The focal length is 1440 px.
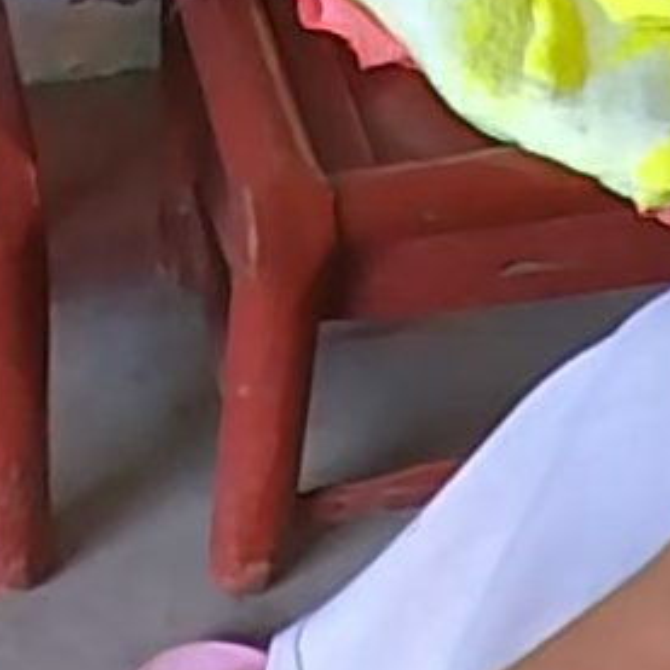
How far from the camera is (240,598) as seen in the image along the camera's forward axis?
2.787 feet

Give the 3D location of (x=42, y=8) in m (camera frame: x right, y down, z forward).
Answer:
(-0.219, -0.244, 1.067)

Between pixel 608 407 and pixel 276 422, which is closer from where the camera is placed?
pixel 608 407

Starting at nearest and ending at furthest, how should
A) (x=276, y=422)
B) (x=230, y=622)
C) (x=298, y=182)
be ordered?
(x=298, y=182) < (x=276, y=422) < (x=230, y=622)

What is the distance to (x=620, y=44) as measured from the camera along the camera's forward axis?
2.235ft

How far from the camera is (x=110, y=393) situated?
0.921 m

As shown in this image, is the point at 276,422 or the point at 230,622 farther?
the point at 230,622

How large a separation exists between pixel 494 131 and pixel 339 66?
0.300 feet

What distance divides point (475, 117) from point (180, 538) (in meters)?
0.343

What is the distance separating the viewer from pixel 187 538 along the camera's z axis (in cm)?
88.7

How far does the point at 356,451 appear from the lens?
0.933 m

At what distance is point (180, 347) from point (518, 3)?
13.67 inches

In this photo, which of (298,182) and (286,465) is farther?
(286,465)

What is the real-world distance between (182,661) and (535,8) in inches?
15.43

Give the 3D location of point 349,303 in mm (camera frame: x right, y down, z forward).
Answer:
(7, -16, 706)

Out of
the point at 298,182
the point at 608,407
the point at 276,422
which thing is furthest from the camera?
the point at 276,422

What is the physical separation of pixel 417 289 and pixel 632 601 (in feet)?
1.365

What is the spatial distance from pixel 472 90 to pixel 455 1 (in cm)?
4.4

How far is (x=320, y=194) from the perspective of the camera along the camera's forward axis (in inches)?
25.60

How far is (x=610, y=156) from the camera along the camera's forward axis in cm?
64.3

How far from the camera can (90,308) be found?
990 mm

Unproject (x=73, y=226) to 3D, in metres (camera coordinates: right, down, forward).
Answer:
(-0.183, -0.077, 1.012)

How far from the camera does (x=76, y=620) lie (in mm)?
829
